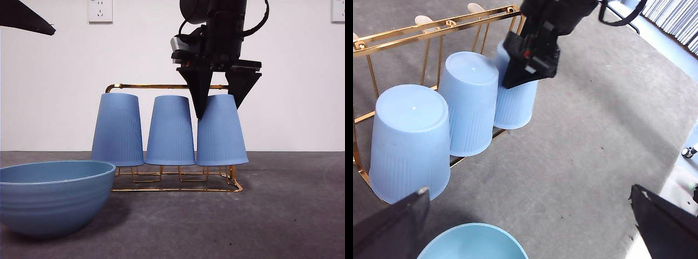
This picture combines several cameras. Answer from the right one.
Looking at the bowl seen at 474,250 and the spot at pixel 404,48, what sits nearer the lens is the bowl seen at 474,250.
The spot at pixel 413,186 is at a depth of 26.2 cm.
Between the rack seen at 426,28 and the spot at pixel 413,186, the distance is 15.4 cm.
